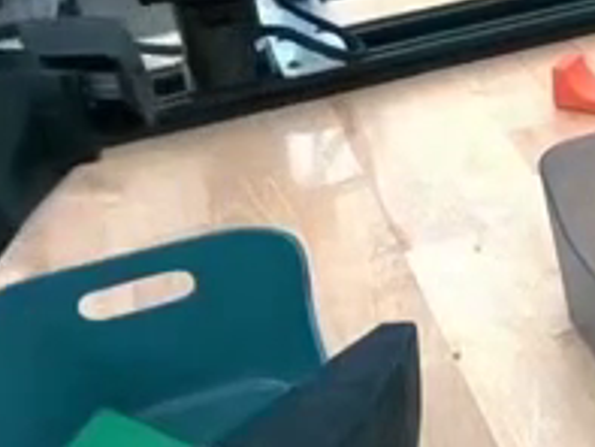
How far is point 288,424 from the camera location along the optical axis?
0.08 meters

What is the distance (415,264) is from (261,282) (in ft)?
0.38

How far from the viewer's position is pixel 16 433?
16.60 inches

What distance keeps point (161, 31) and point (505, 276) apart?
340mm

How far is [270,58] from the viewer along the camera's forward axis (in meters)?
0.71

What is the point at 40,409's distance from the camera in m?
0.43

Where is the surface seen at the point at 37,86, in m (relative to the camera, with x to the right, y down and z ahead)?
(-0.084, -0.047, 0.352)

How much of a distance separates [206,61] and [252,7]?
48 millimetres

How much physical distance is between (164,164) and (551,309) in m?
0.29

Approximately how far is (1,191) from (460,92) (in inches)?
14.90

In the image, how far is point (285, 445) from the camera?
0.247ft

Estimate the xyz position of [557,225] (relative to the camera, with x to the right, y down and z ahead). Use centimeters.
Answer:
(11.5, 0.1, 41.6)

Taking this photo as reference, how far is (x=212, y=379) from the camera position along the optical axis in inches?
17.63

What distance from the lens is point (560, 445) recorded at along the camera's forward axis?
39.0 cm

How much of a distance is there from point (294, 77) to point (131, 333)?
30.0 cm

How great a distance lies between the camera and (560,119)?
0.60 metres

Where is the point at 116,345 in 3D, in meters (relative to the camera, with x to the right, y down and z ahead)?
(-0.072, 0.051, 0.435)

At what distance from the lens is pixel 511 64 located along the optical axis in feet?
2.22

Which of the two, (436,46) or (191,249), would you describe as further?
(436,46)
